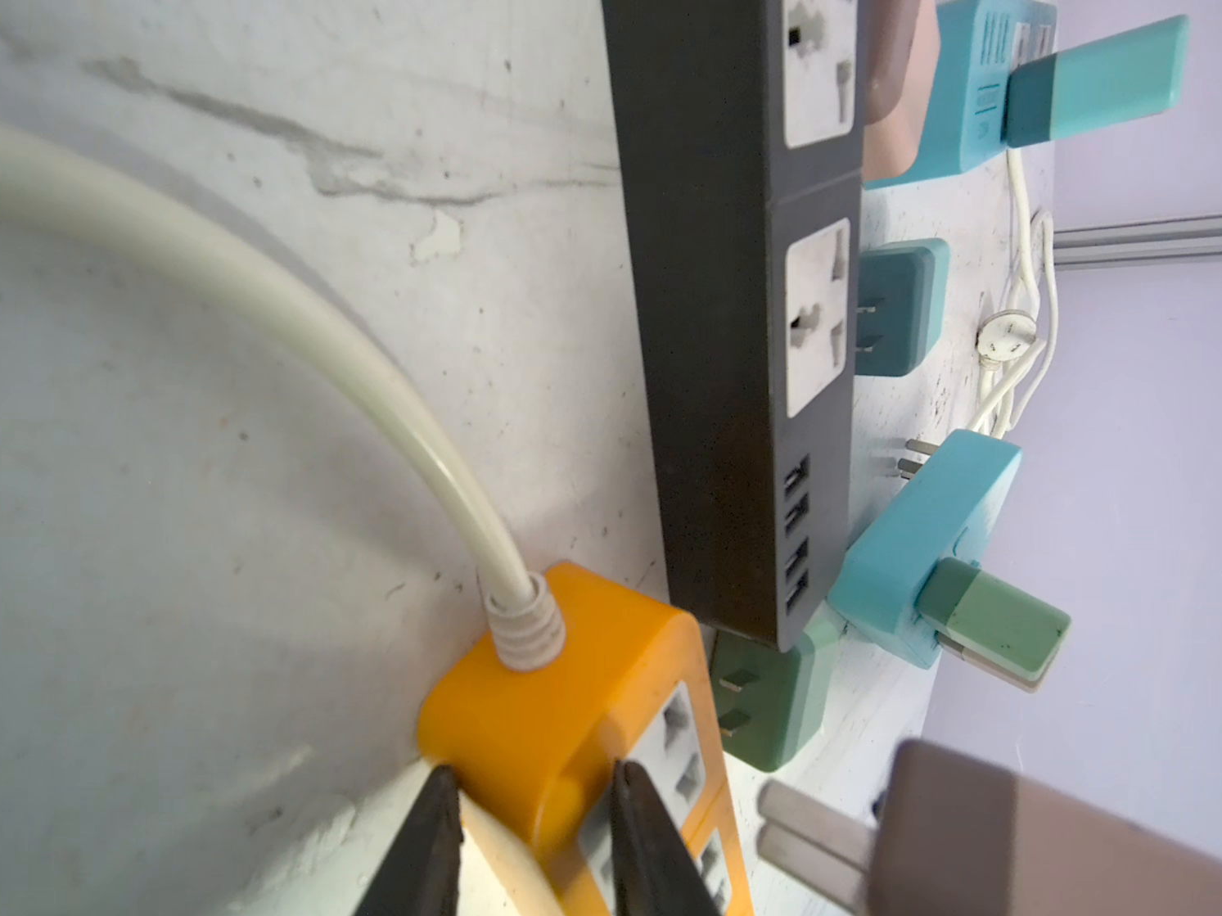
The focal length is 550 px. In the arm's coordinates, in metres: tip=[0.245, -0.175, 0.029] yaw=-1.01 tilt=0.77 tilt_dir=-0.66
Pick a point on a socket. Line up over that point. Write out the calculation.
Socket: pixel (557, 706)
Going straight down, the gripper lands at: (534, 803)
Error right in the image ≈ 0.003 m
Error up in the image ≈ 0.017 m
Image right, in the arm's axes = (cos(yaw), sin(yaw)) = (cos(-1.01), sin(-1.01)) = (0.532, -0.847)
Image up, in the arm's axes = (-sin(yaw), cos(yaw)) = (0.847, 0.532)
Move = error right × image right + error up × image up = 0.003 × (0.532, -0.847) + 0.017 × (0.847, 0.532) = (0.016, 0.007) m
Goal = tip + move = (0.245, -0.175) + (0.016, 0.007) = (0.261, -0.168) m
Length of the move = √(0.016² + 0.007²) = 0.017 m
Lined up to begin with (within 0.02 m)? 0.017 < 0.02, so yes
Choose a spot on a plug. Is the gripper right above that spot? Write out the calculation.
Plug: pixel (1085, 877)
Going straight down, the gripper lands at: (534, 803)
Error right in the image ≈ 0.027 m
Error up in the image ≈ 0.015 m (measured in the arm's xy plane; from this camera angle, the point appears below the landing spot)
Image right, in the arm's axes = (cos(yaw), sin(yaw)) = (cos(-1.01), sin(-1.01)) = (0.532, -0.847)
Image up, in the arm's axes = (-sin(yaw), cos(yaw)) = (0.847, 0.532)
Move = error right × image right + error up × image up = 0.027 × (0.532, -0.847) + 0.015 × (0.847, 0.532) = (0.027, -0.015) m
Goal = tip + move = (0.245, -0.175) + (0.027, -0.015) = (0.272, -0.190) m
Length of the move = √(0.027² + (-0.015)²) = 0.031 m
Lined up (within 0.02 m)? 0.031 ≥ 0.02, so no
